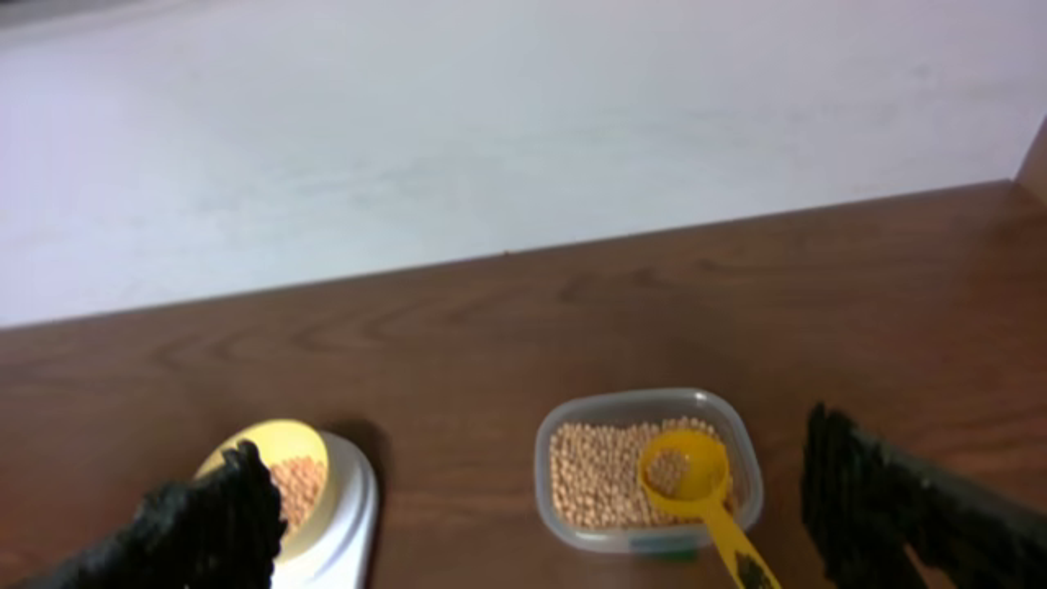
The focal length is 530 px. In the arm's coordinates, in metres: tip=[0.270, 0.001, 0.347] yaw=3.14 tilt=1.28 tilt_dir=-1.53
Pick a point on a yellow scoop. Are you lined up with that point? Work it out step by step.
Yellow scoop: pixel (696, 498)
Where the gripper would land if it went straight down: below the image
Gap right in the image ≈ 0.082 m
Gap up in the image ≈ 0.137 m
Image right, in the arm's axes = (cos(yaw), sin(yaw)) = (cos(3.14), sin(3.14)) = (-1.000, 0.002)
Image up, in the arm's axes = (-sin(yaw), cos(yaw)) = (-0.002, -1.000)
Move = gap right × image right + gap up × image up = 0.082 × (-1.000, 0.002) + 0.137 × (-0.002, -1.000) = (-0.082, -0.137) m
Goal = tip + move = (0.270, 0.001) + (-0.082, -0.137) = (0.188, -0.136) m
Length of the move = √((-0.082)² + (-0.137)²) = 0.160 m
Lined up (within 0.02 m)? 0.160 ≥ 0.02, so no
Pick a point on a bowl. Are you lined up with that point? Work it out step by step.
Bowl: pixel (285, 439)
Where the gripper would land if it went straight down: below the image
Gap right in the image ≈ -0.249 m
Gap up in the image ≈ 0.211 m
Image right, in the arm's axes = (cos(yaw), sin(yaw)) = (cos(3.14), sin(3.14)) = (-1.000, 0.002)
Image up, in the arm's axes = (-sin(yaw), cos(yaw)) = (-0.002, -1.000)
Move = gap right × image right + gap up × image up = -0.249 × (-1.000, 0.002) + 0.211 × (-0.002, -1.000) = (0.249, -0.211) m
Goal = tip + move = (0.270, 0.001) + (0.249, -0.211) = (0.519, -0.210) m
Length of the move = √(0.249² + (-0.211)²) = 0.326 m
Lined up (within 0.02 m)? 0.326 ≥ 0.02, so no
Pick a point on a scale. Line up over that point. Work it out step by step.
Scale: pixel (350, 529)
Where the gripper would land if it went straight down: below the image
Gap right in the image ≈ -0.189 m
Gap up in the image ≈ 0.147 m
Image right, in the arm's axes = (cos(yaw), sin(yaw)) = (cos(3.14), sin(3.14)) = (-1.000, 0.002)
Image up, in the arm's axes = (-sin(yaw), cos(yaw)) = (-0.002, -1.000)
Move = gap right × image right + gap up × image up = -0.189 × (-1.000, 0.002) + 0.147 × (-0.002, -1.000) = (0.189, -0.147) m
Goal = tip + move = (0.270, 0.001) + (0.189, -0.147) = (0.459, -0.146) m
Length of the move = √(0.189² + (-0.147)²) = 0.239 m
Already lined up (within 0.02 m)? 0.239 ≥ 0.02, so no
